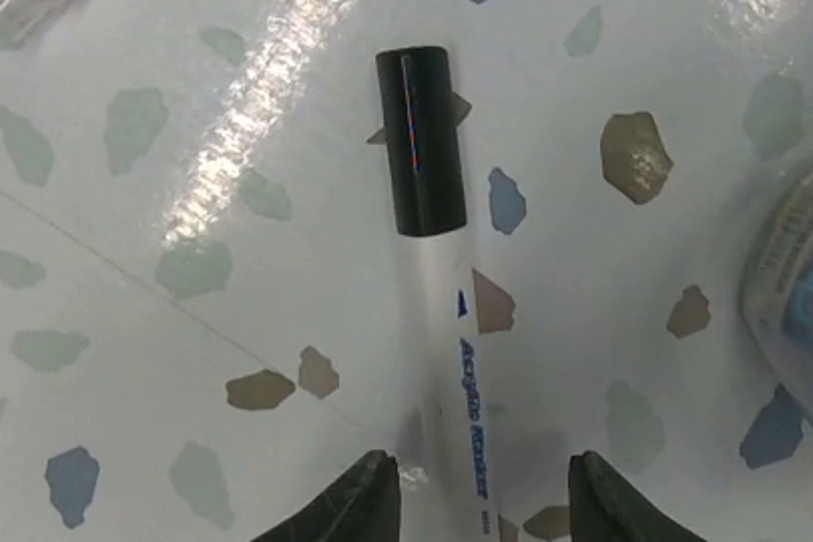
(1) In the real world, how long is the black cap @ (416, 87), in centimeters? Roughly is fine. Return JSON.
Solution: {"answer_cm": 3}
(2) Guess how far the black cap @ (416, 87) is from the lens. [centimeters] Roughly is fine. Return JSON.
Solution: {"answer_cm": 13}
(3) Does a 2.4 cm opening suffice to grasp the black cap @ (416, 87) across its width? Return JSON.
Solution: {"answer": true}
